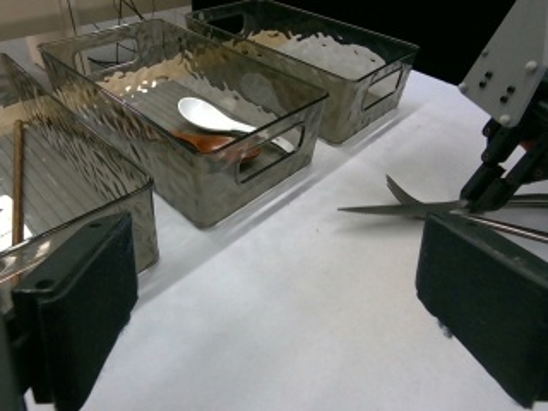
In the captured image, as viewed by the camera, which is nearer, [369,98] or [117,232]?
[117,232]

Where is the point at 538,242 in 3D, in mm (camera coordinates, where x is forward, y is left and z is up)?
(340, -231, -32)

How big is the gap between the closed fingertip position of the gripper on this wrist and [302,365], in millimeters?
150

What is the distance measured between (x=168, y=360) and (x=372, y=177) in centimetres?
26.0

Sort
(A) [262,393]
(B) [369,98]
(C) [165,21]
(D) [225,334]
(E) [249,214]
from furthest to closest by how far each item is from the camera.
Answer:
(C) [165,21] → (B) [369,98] → (E) [249,214] → (D) [225,334] → (A) [262,393]

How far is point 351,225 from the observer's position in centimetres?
32.8

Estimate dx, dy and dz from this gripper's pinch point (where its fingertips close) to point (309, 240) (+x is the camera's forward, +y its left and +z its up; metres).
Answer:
(0.195, -0.027, -0.021)

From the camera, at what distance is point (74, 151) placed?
313mm

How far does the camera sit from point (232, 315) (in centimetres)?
25.0

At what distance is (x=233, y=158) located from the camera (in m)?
0.275

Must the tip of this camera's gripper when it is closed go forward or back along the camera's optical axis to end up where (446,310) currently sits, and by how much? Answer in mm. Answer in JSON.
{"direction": "back", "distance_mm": 28}

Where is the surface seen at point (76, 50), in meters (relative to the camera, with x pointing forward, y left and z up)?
(0.389, 0.216, 0.169)

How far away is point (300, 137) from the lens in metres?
0.342

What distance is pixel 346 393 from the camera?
0.222 metres

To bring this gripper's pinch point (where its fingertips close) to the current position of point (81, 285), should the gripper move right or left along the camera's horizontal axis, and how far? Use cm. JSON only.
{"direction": "left", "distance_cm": 3.6}

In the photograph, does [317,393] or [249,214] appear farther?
[249,214]

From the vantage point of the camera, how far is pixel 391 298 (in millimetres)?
276

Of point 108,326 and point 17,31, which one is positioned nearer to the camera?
point 108,326

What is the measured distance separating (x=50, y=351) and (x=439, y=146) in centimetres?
45.1

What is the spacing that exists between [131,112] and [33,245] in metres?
0.142

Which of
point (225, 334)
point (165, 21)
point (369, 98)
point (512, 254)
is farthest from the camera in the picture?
point (165, 21)

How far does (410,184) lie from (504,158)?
0.265 ft

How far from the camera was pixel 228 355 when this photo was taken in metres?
0.230

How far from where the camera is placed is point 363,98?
400 millimetres

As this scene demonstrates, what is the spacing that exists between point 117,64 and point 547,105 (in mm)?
433

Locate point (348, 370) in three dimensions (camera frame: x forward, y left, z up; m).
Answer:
(0.232, -0.046, -0.102)

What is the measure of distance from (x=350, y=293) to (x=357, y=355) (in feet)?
0.153
